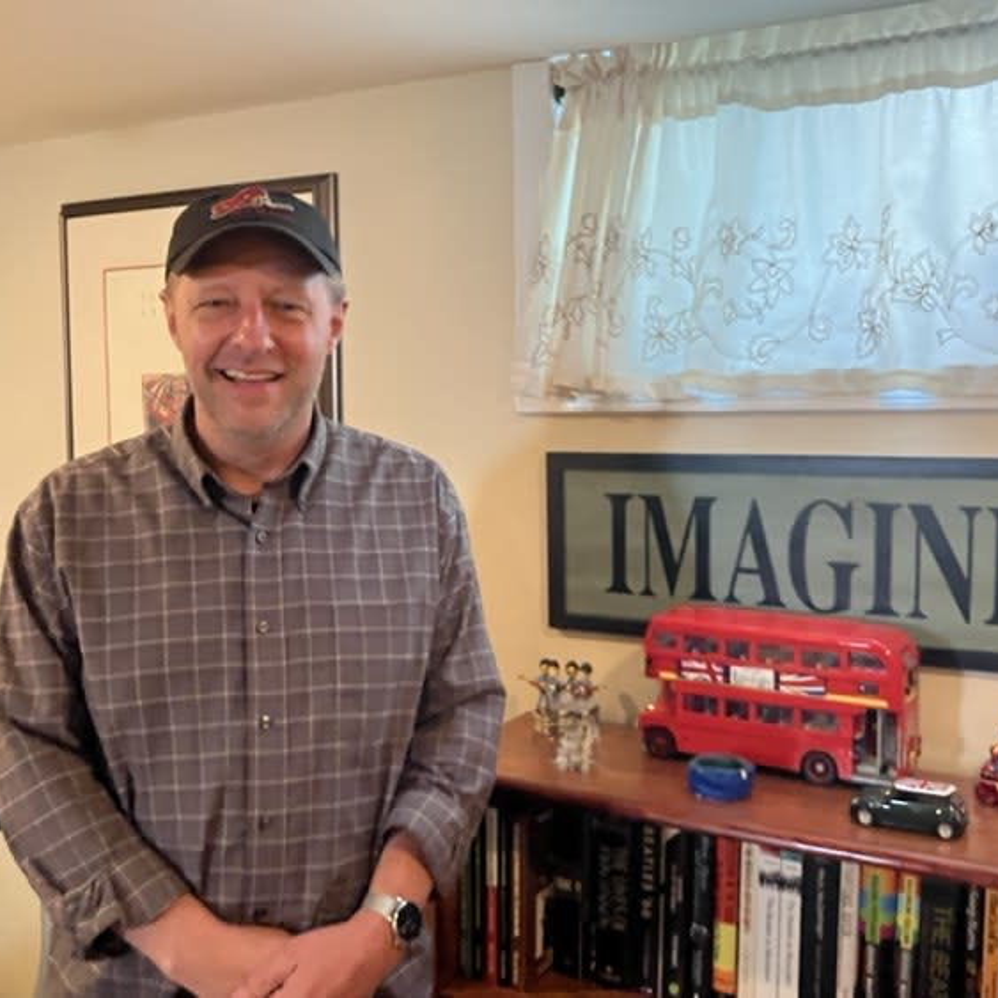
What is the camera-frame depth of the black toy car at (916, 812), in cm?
149.3
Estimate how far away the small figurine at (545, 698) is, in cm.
187.2
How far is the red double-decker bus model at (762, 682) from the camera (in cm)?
168.6
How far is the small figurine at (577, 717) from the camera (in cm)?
177.0
